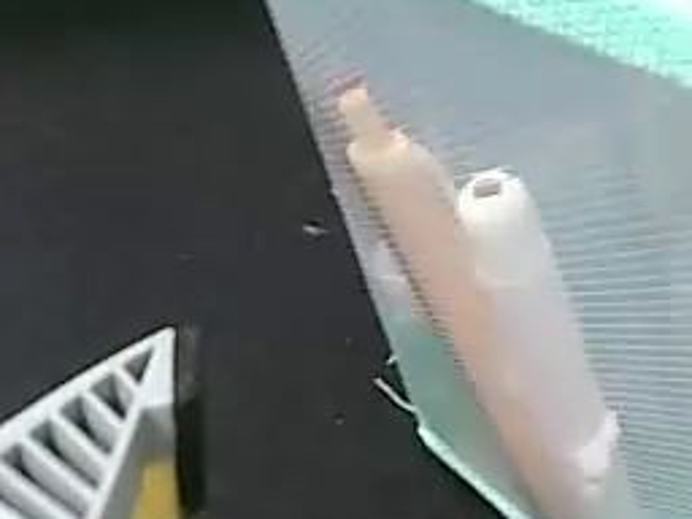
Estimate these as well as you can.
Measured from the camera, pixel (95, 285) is 14.2 in away.
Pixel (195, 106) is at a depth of 16.3 in.
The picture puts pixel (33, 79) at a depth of 16.7 in.
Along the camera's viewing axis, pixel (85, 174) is 15.4 in out.
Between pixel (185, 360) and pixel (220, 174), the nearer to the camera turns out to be pixel (185, 360).
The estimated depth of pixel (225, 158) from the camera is 15.6 in.
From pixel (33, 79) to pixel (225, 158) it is 3.2 in.
